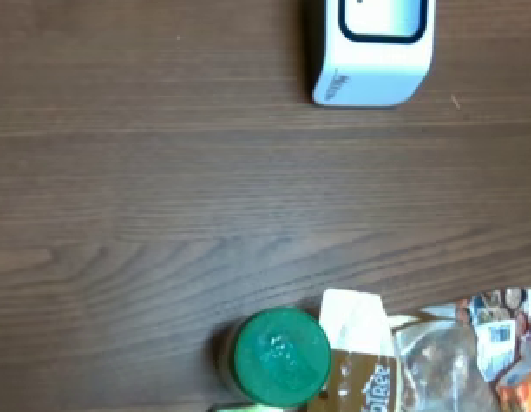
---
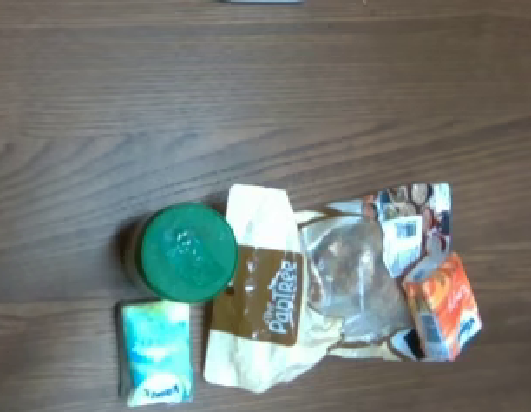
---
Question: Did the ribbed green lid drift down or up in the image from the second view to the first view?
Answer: down

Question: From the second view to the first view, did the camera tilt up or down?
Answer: up

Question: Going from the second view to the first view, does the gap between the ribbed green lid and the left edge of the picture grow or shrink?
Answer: grow

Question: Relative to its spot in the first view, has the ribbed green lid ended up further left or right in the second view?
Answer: left

